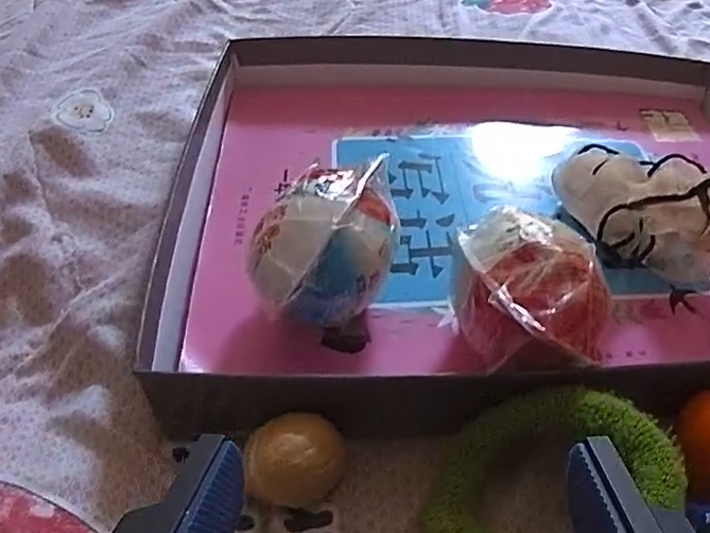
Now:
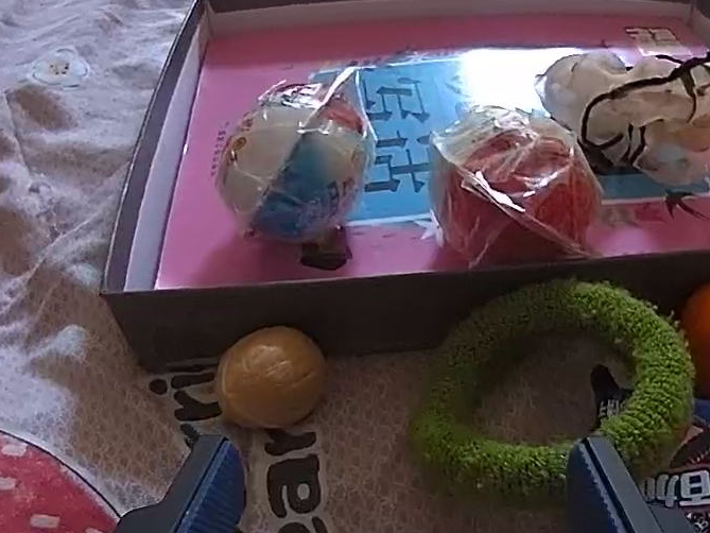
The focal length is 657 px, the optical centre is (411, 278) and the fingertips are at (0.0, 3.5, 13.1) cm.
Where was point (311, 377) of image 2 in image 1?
[332, 464]
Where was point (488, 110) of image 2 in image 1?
[513, 215]
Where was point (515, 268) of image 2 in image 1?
[529, 374]
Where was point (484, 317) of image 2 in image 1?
[497, 417]
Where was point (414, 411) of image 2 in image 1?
[426, 499]
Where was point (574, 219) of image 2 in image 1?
[588, 332]
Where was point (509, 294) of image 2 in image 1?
[522, 396]
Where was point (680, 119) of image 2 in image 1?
[694, 231]
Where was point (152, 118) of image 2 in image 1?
[179, 181]
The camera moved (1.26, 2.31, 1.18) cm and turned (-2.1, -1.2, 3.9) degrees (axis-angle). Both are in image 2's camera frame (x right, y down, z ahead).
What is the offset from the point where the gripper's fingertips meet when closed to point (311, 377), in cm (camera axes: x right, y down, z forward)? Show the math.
Match in image 1: (332, 464)
Lens distortion: too large to triangulate
Depth by eye ~ 18.7 cm
Right of the camera = (x - centre x) * depth / focal length = (311 - 411) * 18.7 / 657 = -2.8 cm
Down from the camera = (y - centre y) * depth / focal length = (377 - 278) * 18.7 / 657 = 2.8 cm
Offset = (right, down, depth) - fingertips = (-2.8, 2.8, 18.7) - (0.0, 3.5, 13.1) = (-2.8, -0.7, 5.6) cm
Is that point where the fingertips would close? no
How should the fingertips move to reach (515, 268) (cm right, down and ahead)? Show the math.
Match in image 1: (529, 374)
Lens distortion: small
Without the rotation = (529, 374) rotated by (2.1, 1.2, -3.9) degrees = (548, 341)
Shift in y = 341 - 268 = 73 px
Pixels from centre = 341 - 278 = 63 px
Depth = (focal length * move down - pixels from centre * move ahead) / shift = (657 * 2.31 - 63 * 1.18) / 73 = (1517.67 - 74.34) / 73 = 1443.33 / 73 = 19.8 cm
Right of the camera = (x - centre x) * depth / focal length = (515 - 411) * 19.8 / 657 = 3.1 cm
Down from the camera = (y - centre y) * depth / focal length = (268 - 278) * 19.8 / 657 = -0.3 cm
Offset = (right, down, depth) - fingertips = (3.1, -0.3, 19.8) - (0.0, 3.5, 13.1) = (3.1, -3.8, 6.7) cm
Is that point where the fingertips would close? no
